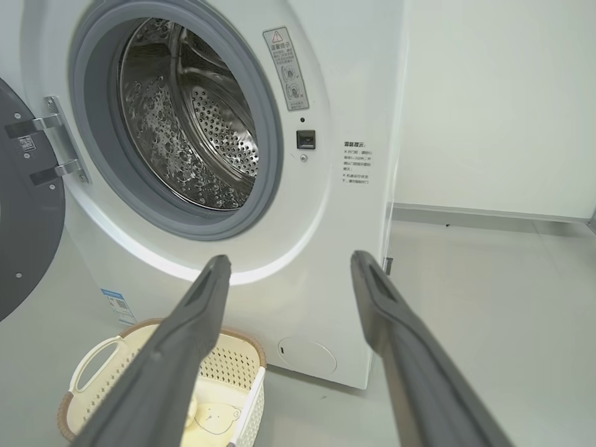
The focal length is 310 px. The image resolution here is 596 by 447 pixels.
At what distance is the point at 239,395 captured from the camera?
557 mm

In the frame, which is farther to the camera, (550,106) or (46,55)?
(550,106)

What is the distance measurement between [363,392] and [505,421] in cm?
23.1

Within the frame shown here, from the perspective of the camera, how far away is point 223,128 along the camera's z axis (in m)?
0.74

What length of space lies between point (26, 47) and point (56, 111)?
88 mm

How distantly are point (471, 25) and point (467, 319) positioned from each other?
2.238ft

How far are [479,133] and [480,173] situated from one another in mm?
118

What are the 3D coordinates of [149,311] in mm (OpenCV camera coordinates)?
(-309, 184, 634)

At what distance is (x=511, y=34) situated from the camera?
2.294ft

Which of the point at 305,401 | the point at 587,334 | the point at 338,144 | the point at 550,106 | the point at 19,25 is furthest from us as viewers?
the point at 550,106

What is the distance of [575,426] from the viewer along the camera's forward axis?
19.54 inches

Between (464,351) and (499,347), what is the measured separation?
74mm

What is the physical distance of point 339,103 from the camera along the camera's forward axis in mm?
301

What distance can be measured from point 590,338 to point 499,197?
41.9 cm

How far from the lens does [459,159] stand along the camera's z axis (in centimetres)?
88.0

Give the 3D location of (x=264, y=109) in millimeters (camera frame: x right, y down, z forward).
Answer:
(-38, -128, 345)

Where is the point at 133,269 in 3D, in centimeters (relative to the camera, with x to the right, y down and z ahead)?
(-31.1, 8.8, 57.2)

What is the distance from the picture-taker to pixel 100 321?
2.469 ft

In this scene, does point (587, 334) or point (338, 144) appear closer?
point (338, 144)

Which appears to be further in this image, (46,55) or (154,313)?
(154,313)

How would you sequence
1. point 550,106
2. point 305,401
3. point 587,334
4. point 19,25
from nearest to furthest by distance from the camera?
point 19,25 → point 305,401 → point 587,334 → point 550,106

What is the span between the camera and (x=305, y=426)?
0.52 meters

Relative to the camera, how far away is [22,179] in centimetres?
42.5
